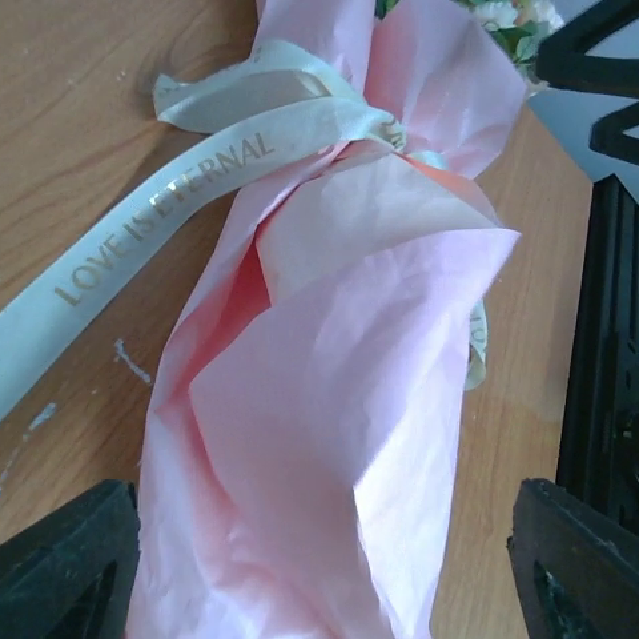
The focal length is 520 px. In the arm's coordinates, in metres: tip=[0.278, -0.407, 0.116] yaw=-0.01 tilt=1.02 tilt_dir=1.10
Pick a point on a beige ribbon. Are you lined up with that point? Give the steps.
Beige ribbon: pixel (161, 200)
Spot straight below the gripper: (140, 535)
Gap right in the image ≈ -0.014 m (measured parallel to the ground, though from here the point appears right of the landing spot)
Gap up in the image ≈ 0.124 m
Image right, in the arm's axes = (cos(yaw), sin(yaw)) = (cos(-0.01), sin(-0.01)) = (1.000, -0.010)
Image up, in the arm's axes = (-sin(yaw), cos(yaw)) = (0.010, 1.000)
Move = gap right × image right + gap up × image up = -0.014 × (1.000, -0.010) + 0.124 × (0.010, 1.000) = (-0.013, 0.124) m
Target = tip + move = (0.278, -0.407) + (-0.013, 0.124) = (0.265, -0.283) m
Length of the move = √((-0.013)² + 0.124²) = 0.125 m
Lined up (within 0.02 m)? 0.125 ≥ 0.02, so no
